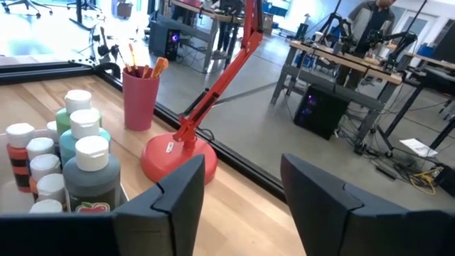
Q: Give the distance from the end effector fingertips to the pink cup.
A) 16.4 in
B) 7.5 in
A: A
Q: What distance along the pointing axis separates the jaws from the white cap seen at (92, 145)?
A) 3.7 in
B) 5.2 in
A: A
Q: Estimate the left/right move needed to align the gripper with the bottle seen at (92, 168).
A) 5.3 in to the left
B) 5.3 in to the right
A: A
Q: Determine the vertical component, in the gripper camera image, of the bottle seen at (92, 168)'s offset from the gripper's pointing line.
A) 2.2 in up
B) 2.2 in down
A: B
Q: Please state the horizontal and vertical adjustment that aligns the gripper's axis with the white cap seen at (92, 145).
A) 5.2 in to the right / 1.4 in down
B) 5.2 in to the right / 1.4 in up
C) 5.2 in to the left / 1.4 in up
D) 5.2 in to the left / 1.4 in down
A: D
